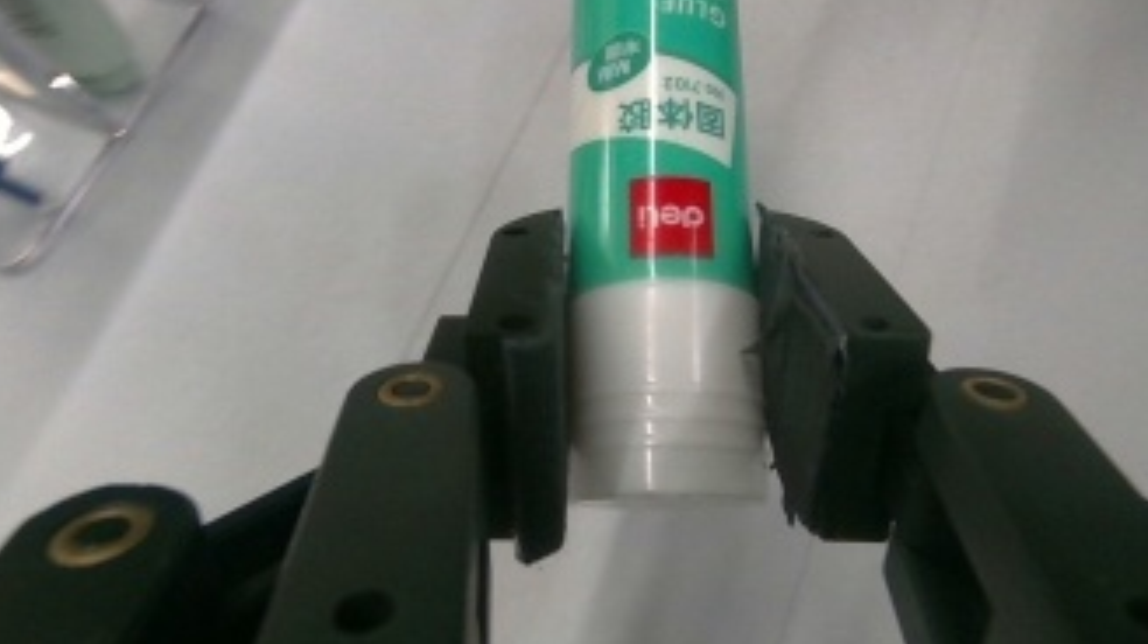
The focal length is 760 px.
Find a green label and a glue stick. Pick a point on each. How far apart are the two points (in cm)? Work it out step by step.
Green label: pixel (656, 201), depth ≈ 8.4 cm
Glue stick: pixel (663, 316), depth ≈ 8.0 cm
Gap in the image plane ≈ 1.3 cm
Depth gap = 8.4 − 8.0 = 0.4 cm
Distance = √(gap in the image plane² + depth gap²) = √(1.3² + 0.4²) = 1.4 cm
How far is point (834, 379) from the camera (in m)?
0.07
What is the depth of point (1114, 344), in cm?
15.3
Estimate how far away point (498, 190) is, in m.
0.18
